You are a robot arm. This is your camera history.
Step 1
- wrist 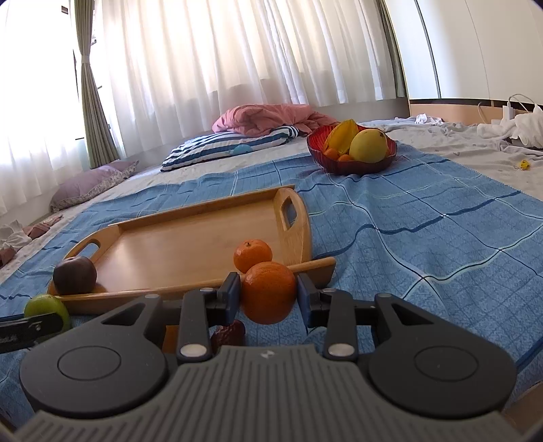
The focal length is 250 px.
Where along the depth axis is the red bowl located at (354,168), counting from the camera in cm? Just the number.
50.4
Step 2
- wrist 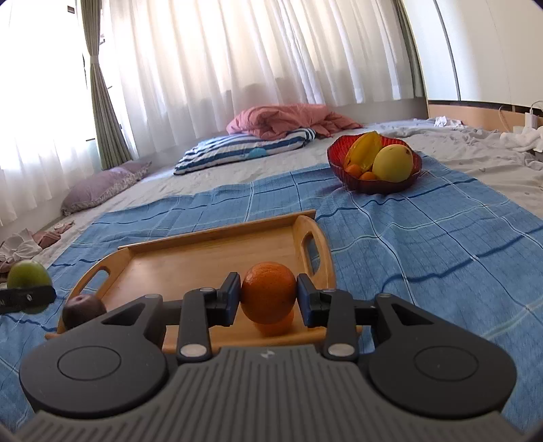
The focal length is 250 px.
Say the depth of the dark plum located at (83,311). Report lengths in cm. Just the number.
22.1
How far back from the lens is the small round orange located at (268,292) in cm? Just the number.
12.3
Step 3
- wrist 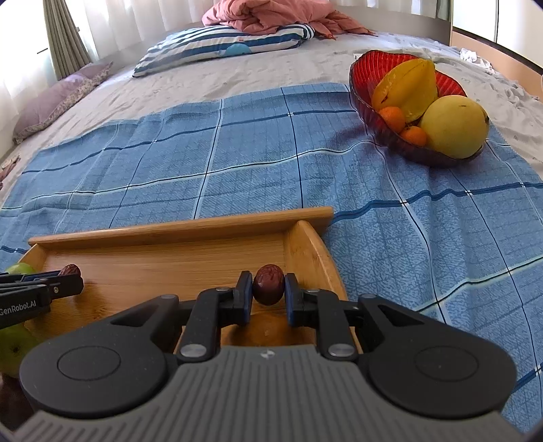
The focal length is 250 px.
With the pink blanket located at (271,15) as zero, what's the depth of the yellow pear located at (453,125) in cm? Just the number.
-47.3
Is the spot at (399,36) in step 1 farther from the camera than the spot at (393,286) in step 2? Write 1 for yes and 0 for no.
1
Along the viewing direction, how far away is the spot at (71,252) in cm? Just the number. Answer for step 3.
22.3
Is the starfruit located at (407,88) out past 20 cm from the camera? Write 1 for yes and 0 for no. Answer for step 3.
1
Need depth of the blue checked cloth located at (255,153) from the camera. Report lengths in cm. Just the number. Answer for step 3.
30.7
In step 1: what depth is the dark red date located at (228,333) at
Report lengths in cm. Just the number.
16.0
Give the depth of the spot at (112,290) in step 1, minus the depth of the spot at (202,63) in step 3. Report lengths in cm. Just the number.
-50.2
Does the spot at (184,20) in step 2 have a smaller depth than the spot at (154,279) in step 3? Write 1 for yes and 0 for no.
0
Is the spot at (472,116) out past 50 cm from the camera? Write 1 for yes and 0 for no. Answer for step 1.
1
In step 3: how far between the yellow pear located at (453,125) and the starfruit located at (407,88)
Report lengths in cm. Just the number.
8.4
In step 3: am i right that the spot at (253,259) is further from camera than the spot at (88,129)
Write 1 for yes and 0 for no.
0
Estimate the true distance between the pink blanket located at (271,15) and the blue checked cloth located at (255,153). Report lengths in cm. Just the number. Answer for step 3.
74.1
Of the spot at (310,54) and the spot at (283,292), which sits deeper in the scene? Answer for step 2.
spot at (310,54)
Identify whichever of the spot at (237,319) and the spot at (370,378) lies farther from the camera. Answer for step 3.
spot at (237,319)
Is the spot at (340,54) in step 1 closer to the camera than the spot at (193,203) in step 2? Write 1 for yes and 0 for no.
0
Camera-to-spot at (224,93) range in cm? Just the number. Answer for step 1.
160.6
